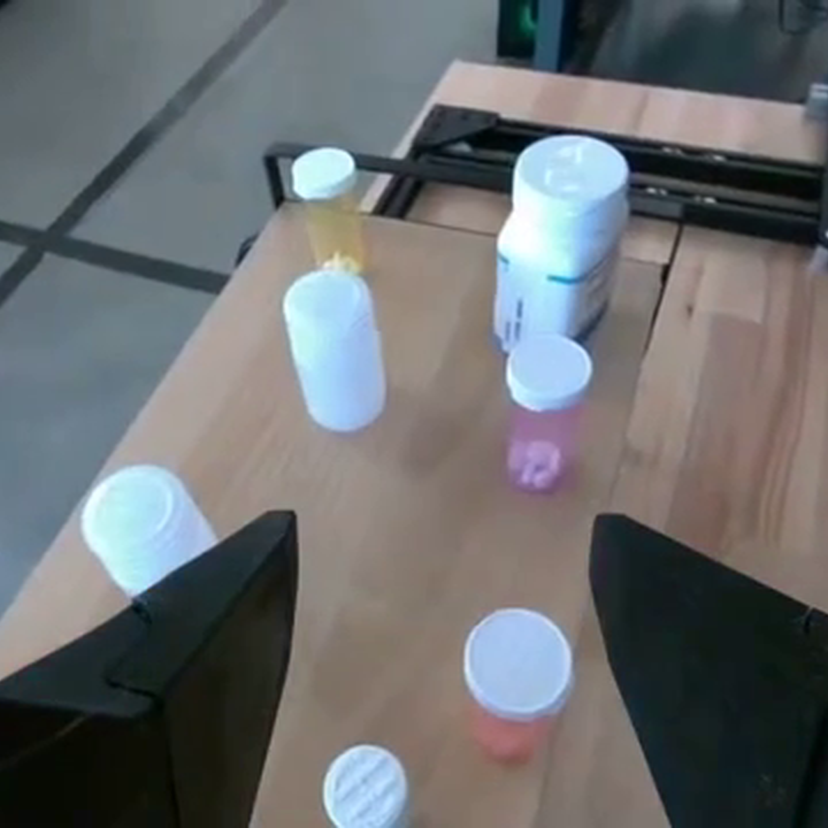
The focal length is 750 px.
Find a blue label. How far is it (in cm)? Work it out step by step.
Position in the image: (550, 304)
Edges: (496, 301), (609, 297)
Size in the image = √((609 − 496)² + (301 − 297)²) = 113 px
Real size ≈ 4.5 cm
Depth = focal length × real size / size in the image = 750 × 4.5 / 113 = 29.9 cm
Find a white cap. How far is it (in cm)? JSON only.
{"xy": [518, 686], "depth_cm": 18.0}
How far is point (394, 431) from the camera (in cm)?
30.0
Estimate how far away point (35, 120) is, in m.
2.30
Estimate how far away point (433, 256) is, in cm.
35.9
